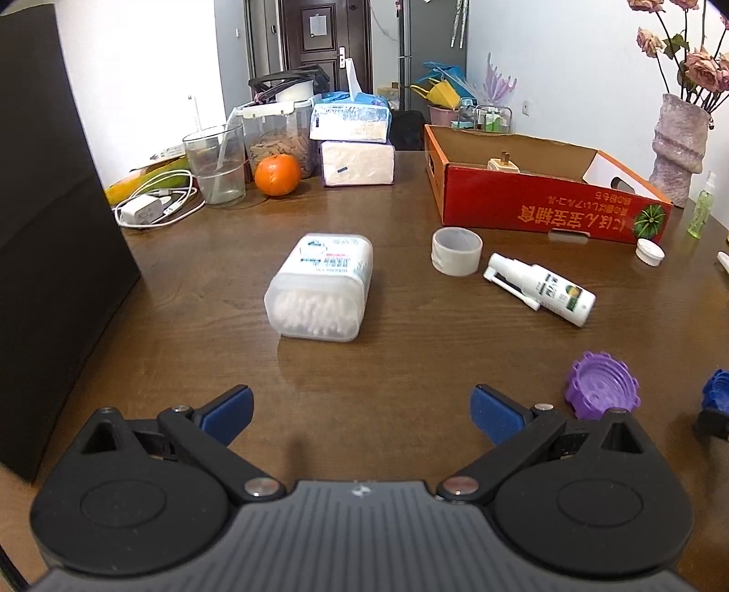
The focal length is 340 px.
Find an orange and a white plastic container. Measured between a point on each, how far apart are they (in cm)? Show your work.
Orange: at (277, 177), depth: about 41.1 cm
White plastic container: at (315, 297), depth: about 21.7 cm
Gap in the image plane: about 17.8 cm
Depth gap = 41.1 - 21.7 = 19.4 cm
Total distance = sqrt(gap in the image plane^2 + depth gap^2) = sqrt(17.8^2 + 19.4^2) = 26.3 cm
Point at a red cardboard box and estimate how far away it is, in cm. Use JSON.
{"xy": [563, 188], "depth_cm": 30.4}
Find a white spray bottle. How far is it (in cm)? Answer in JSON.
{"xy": [535, 284], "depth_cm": 24.4}
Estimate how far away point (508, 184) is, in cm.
31.1
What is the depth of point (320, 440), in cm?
17.9
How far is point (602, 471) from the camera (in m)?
0.054
